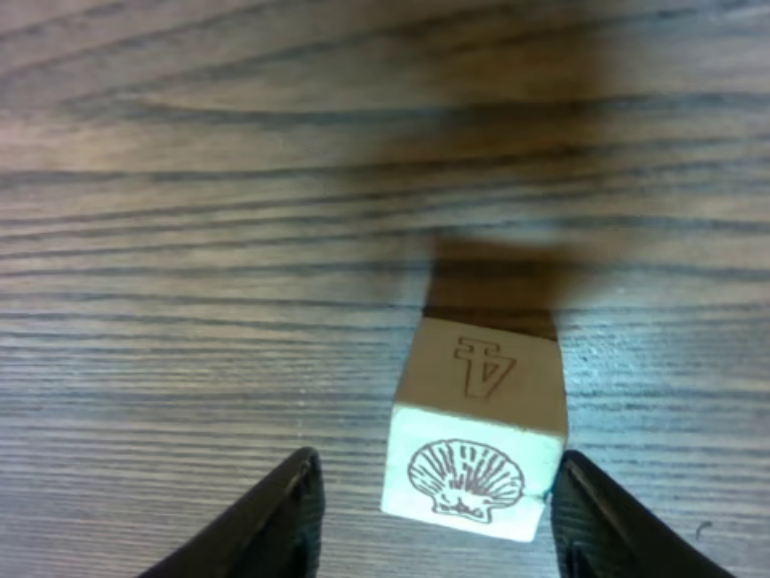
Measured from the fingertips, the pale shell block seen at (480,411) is 1.5 cm away.
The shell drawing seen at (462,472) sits 0.5 cm from the gripper's fingertips.
